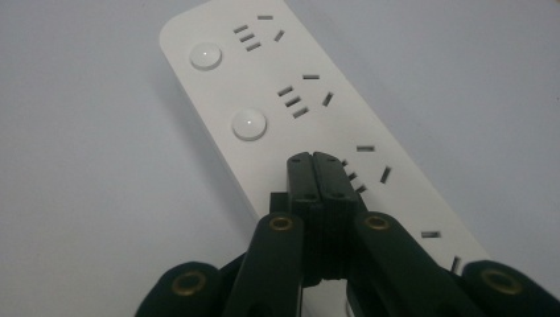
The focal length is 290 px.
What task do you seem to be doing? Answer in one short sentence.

I seem to be reaching toward a white power strip, perhaps to press one of its buttons.

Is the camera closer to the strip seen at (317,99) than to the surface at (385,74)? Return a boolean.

true

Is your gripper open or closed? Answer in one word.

Closed

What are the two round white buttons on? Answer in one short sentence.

The two round white buttons are on the white power strip.

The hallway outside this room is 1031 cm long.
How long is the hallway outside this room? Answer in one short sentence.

The hallway outside this room is 1031 cm long.

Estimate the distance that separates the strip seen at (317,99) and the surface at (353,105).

about 1.6 cm

